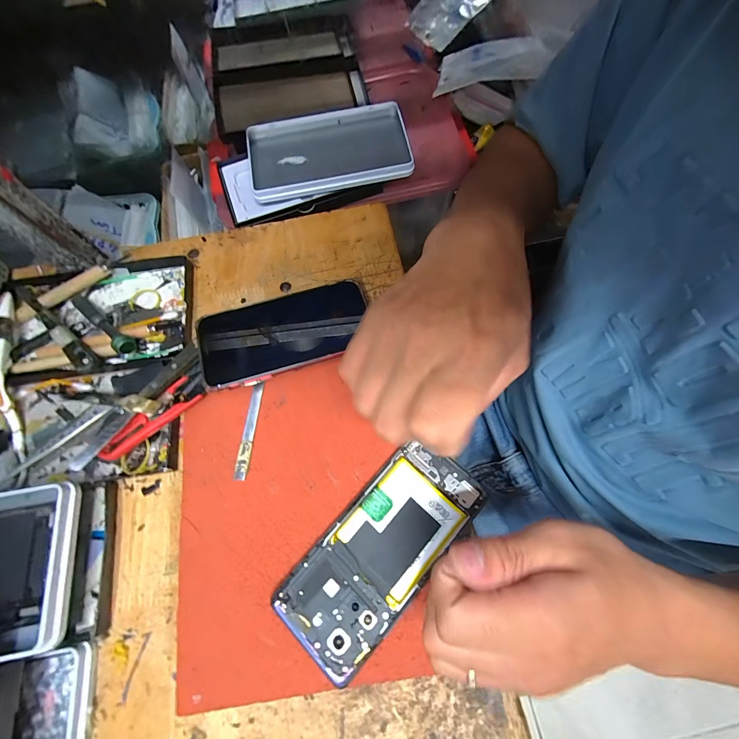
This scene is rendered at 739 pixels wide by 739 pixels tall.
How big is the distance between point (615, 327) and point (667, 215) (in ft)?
0.26

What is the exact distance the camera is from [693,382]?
0.722 feet

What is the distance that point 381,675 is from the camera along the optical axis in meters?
0.22

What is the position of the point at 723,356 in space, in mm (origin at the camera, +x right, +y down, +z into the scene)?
(210, -8, 197)

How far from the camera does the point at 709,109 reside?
0.587 ft

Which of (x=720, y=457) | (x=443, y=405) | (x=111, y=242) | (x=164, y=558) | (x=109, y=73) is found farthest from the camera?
(x=109, y=73)

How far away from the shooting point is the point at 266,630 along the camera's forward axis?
0.23 meters

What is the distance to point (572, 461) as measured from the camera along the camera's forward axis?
0.31 m

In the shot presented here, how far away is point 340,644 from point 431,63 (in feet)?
2.08

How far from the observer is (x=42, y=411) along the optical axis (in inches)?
11.28

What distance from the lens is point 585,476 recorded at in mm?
308

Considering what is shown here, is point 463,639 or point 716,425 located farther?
point 716,425

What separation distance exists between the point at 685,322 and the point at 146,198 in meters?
0.63

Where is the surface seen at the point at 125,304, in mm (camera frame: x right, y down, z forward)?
(-235, -62, 319)

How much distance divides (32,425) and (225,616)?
22.9cm

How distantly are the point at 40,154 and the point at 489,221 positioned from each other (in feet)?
2.16

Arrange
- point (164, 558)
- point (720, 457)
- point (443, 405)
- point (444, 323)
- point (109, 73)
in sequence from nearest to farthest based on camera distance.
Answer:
point (443, 405) → point (444, 323) → point (720, 457) → point (164, 558) → point (109, 73)

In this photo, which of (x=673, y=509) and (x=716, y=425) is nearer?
(x=716, y=425)

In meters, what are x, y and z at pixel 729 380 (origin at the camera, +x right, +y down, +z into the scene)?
(0.216, 0.007, 0.199)

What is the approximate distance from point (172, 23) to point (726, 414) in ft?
2.50

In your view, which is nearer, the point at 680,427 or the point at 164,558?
the point at 680,427

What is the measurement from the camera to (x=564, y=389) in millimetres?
302

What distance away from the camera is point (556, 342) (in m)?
0.28
